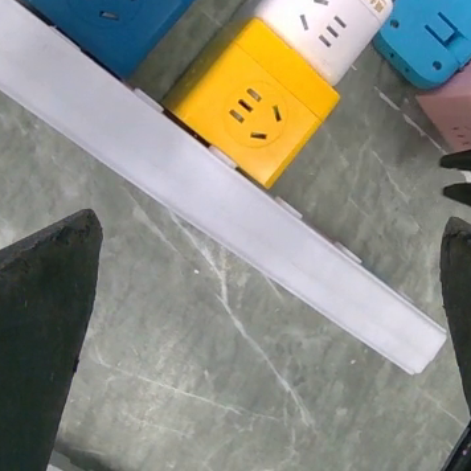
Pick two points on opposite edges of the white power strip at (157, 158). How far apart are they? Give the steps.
True span ≈ 2.9 cm
Opposite edges: (138, 186), (180, 128)
Apparent span = √((180 - 138)² + (186 - 128)²) = 72 px
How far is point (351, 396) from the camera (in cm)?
37.8
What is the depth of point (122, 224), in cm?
31.1
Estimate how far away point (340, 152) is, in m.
0.359
